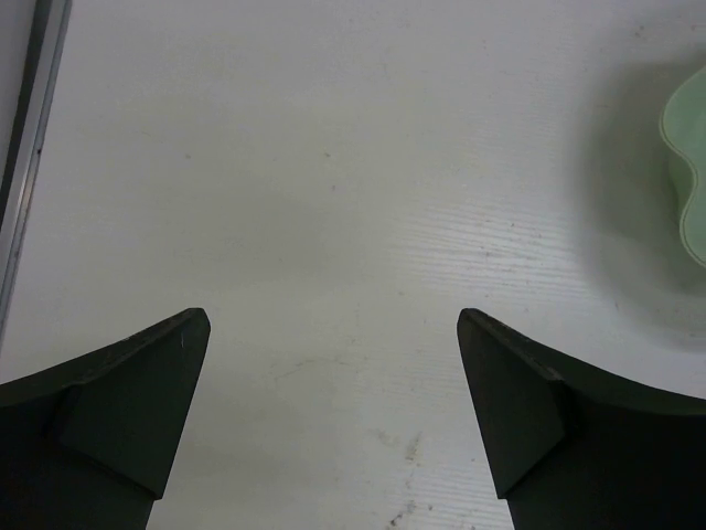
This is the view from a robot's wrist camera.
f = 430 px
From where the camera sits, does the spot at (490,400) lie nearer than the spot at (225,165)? yes
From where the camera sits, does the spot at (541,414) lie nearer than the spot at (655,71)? yes
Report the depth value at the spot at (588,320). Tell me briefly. Close to 29.5 centimeters.
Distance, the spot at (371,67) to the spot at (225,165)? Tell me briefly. Approximately 12.5 centimeters.
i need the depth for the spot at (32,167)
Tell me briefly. Around 29.7 centimeters.
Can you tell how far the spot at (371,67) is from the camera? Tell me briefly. That's 30.7 centimeters.
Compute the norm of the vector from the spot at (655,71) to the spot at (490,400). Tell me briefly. approx 32.7 centimeters
